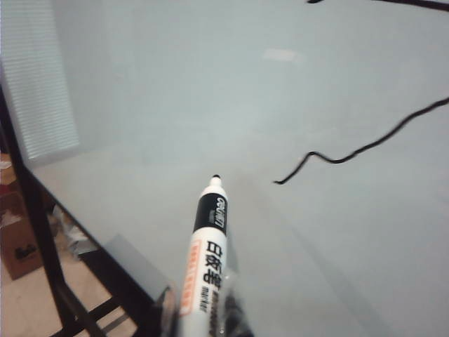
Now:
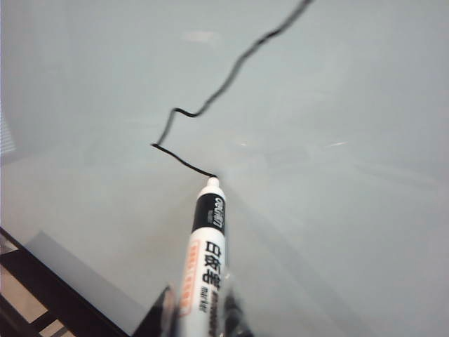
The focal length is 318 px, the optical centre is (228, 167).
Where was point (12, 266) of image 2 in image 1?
[93, 264]
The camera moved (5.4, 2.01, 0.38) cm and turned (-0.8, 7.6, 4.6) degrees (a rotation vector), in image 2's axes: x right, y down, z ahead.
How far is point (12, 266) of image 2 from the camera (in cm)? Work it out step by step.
Match in image 1: (93, 264)
Lens distortion: small
Without the rotation = (93, 264) rotated by (0.8, -7.6, -4.6) degrees = (50, 278)
Shift in x = 50 − 12 = 38 px
Pixels from centre = 50 − 228 = -178 px
Depth = (focal length × move right − pixels from centre × move ahead) ÷ shift = (318 × 5.4 − (-178) × 0.38) ÷ 38 = (1717.2 − (-67.64)) ÷ 38 = 1784.84 ÷ 38 = 47.0 cm
